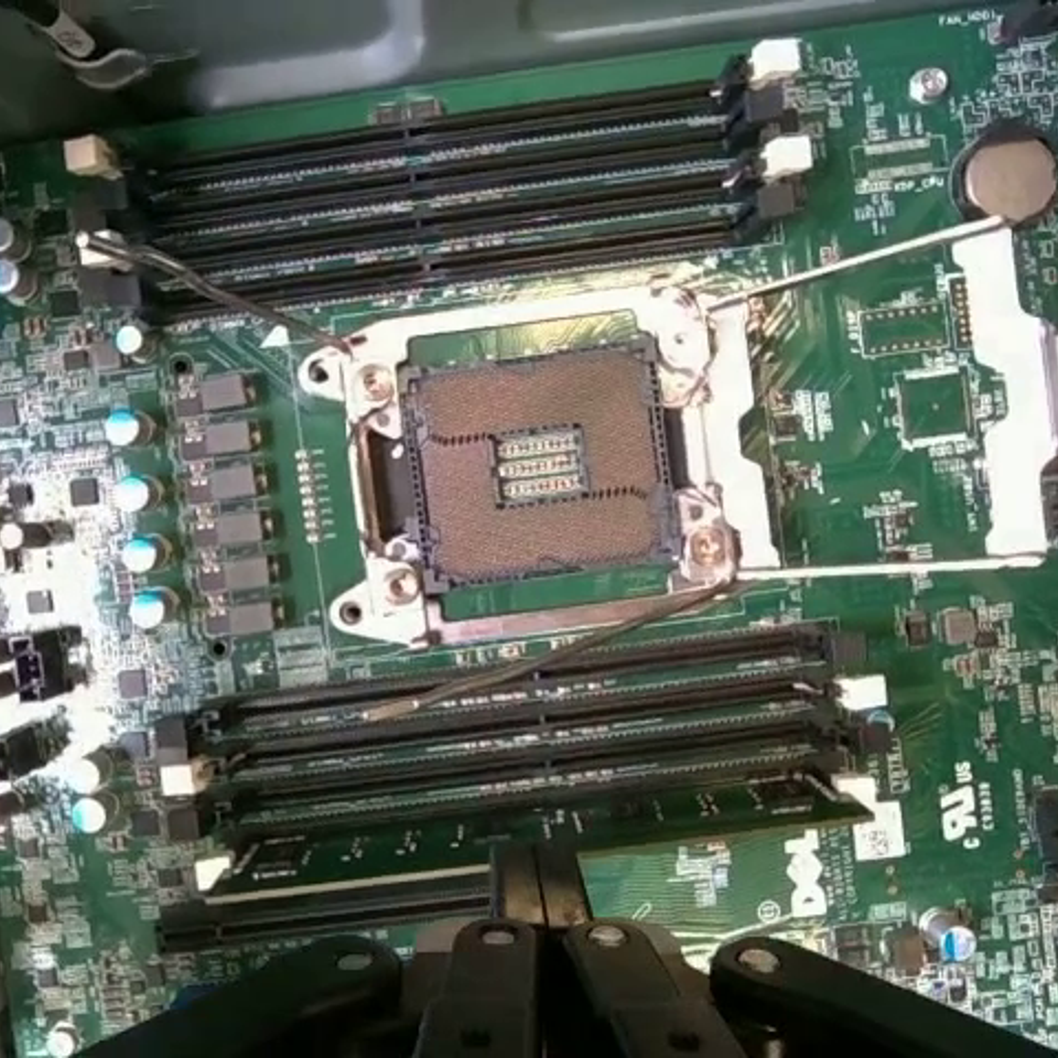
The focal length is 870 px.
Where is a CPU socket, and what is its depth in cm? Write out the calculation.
Pixel: (527, 461)
Opposite edges: (413, 481), (664, 446)
Size in pixels = √((664 − 413)² + (481 − 446)²) = 253 px
Physical size ≈ 5.8 cm
Distance from the camera = focal length × physical size / size in pixels = 870 × 5.8 / 253 = 19.9 cm
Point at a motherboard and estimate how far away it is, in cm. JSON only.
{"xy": [999, 662], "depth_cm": 20.0}
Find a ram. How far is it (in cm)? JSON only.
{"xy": [673, 816], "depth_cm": 18.5}
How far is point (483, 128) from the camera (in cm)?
19.6
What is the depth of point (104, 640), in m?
0.205
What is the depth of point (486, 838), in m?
0.191
